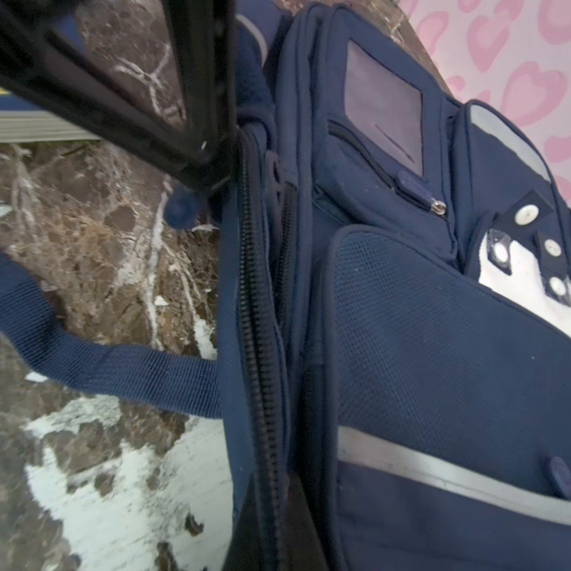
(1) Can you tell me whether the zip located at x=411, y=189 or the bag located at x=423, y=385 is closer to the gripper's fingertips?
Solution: the bag
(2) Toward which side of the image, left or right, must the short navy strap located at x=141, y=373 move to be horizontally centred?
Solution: right
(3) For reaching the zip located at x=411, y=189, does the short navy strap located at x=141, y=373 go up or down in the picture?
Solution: up
